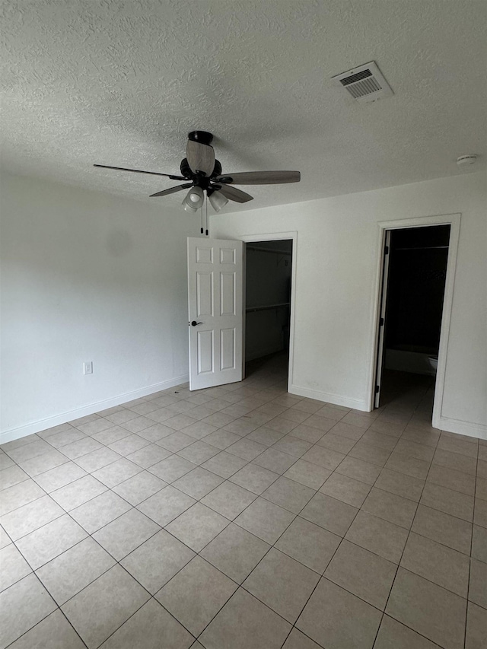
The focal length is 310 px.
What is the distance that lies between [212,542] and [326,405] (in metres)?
2.37

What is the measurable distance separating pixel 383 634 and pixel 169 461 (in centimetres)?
179

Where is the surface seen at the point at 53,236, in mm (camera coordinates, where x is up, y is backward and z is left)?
(895, -3172, 1925)

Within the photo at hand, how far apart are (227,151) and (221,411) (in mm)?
2656

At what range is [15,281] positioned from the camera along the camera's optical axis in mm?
2938

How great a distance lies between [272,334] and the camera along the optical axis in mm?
6461

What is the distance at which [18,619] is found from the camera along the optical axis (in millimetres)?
1404

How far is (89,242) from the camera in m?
3.46

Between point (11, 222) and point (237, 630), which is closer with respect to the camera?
point (237, 630)

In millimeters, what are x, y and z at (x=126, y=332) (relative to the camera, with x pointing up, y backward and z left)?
(-104, -3904, 1458)

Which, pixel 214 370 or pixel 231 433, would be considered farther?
pixel 214 370

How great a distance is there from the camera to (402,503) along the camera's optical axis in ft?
7.02

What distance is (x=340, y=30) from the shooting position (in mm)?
1240

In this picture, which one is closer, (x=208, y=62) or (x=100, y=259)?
(x=208, y=62)

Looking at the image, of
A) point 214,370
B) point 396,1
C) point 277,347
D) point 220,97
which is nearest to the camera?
point 396,1

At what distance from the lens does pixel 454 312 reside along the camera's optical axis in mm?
3021

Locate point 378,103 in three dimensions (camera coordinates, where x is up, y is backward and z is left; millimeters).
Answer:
(1226, -1732, -748)

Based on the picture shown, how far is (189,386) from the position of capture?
14.7ft

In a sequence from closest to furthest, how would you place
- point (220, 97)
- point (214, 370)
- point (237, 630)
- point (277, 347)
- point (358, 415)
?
point (237, 630), point (220, 97), point (358, 415), point (214, 370), point (277, 347)

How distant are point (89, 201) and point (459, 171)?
3.66 m

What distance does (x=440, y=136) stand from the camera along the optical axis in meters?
2.12

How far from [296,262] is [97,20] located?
306 centimetres

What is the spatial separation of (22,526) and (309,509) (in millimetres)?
1819
